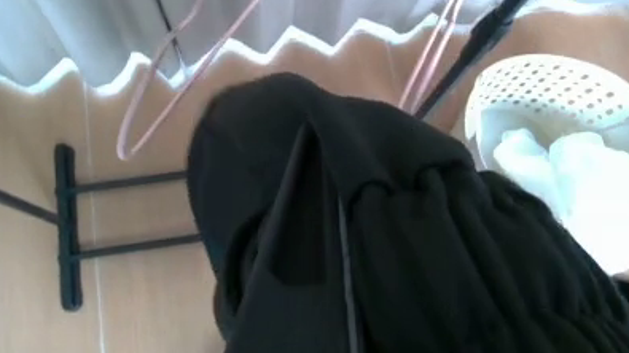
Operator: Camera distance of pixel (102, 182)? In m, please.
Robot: Close to 1.29 metres.
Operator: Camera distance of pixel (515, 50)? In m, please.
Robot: Close to 1.49 metres.
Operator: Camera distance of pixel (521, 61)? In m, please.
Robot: Close to 1.11 metres.
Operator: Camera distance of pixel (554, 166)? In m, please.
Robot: Close to 1.16 metres.
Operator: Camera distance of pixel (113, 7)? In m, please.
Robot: Close to 1.08 metres.
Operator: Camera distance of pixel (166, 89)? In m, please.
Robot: Close to 1.37 metres.
